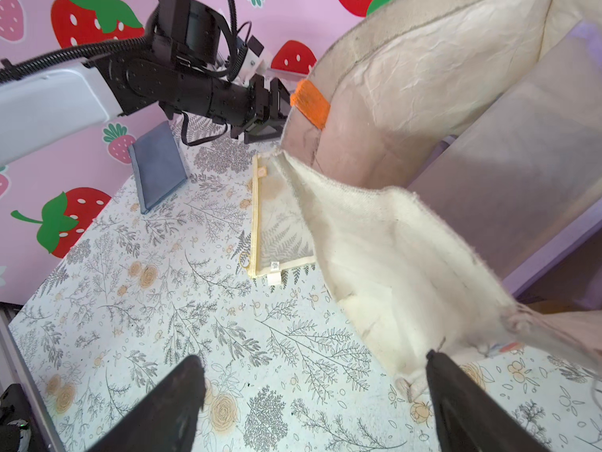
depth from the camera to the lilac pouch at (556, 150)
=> ~19.9 centimeters.
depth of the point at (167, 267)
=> ~48.6 centimeters.
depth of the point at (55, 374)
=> ~47.2 centimeters.
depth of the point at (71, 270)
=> ~57.0 centimeters.
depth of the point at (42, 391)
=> ~46.5 centimeters.
